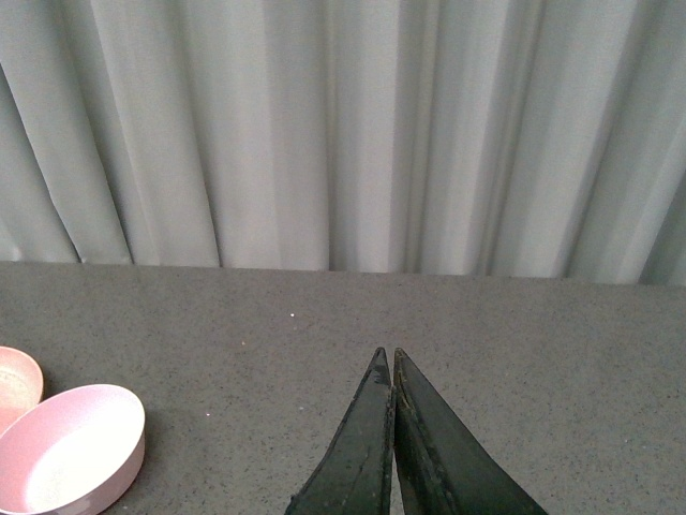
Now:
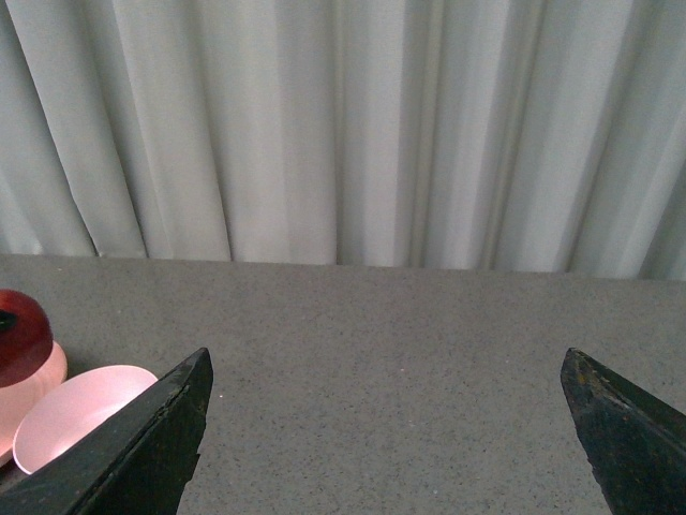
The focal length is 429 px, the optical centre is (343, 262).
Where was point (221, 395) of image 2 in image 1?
[208, 413]
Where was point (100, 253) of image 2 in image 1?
[82, 259]
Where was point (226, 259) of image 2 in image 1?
[215, 265]
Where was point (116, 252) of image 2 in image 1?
[99, 258]
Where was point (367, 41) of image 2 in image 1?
[360, 39]
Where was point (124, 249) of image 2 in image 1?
[108, 255]
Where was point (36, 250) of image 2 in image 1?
[16, 257]
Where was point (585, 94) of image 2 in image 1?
[587, 95]
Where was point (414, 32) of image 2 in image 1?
[409, 30]
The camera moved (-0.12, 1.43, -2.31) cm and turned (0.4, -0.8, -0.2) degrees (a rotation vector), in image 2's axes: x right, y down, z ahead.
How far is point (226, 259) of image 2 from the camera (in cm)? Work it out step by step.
In image 1: (215, 265)
Lens distortion: small
Corrected for the turn = (215, 265) rotated by (-0.4, 0.8, 0.2) degrees = (221, 268)
Disparity in y = 268 - 259 = 9 px, too small to triangulate
Estimated depth ≈ 71.3 cm
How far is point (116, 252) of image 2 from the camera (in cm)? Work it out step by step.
In image 1: (99, 258)
Lens distortion: small
Corrected for the turn = (99, 258) rotated by (-0.4, 0.8, 0.2) degrees = (107, 260)
Disparity in x = 107 - 116 = -9 px, too small to triangulate
Estimated depth ≈ 70.9 cm
